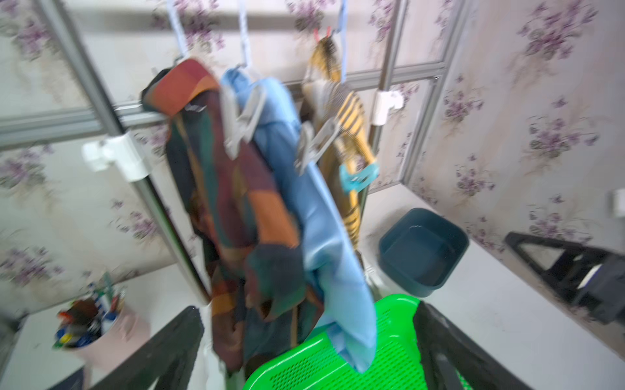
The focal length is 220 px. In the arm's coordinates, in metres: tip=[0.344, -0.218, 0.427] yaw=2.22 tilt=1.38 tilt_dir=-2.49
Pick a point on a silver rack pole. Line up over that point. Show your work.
Silver rack pole: pixel (55, 15)
Spot straight below the gripper: below the picture
Error right in the picture ≈ -0.197 m
Error up in the picture ≈ 0.167 m
Picture right, in the arm's axes = (cos(yaw), sin(yaw)) = (cos(2.22), sin(2.22)) = (-0.605, 0.797)
Picture up, in the arm's axes = (-sin(yaw), cos(yaw)) = (-0.797, -0.605)
Move = error right × picture right + error up × picture up = -0.197 × (-0.605, 0.797) + 0.167 × (-0.797, -0.605) = (-0.014, -0.258) m
New position = tip + move = (0.344, -0.218) + (-0.014, -0.258) = (0.330, -0.476) m
Length of the move = √((-0.014)² + (-0.258)²) = 0.258 m
Lined up to begin with (within 0.02 m)? 0.258 ≥ 0.02, so no
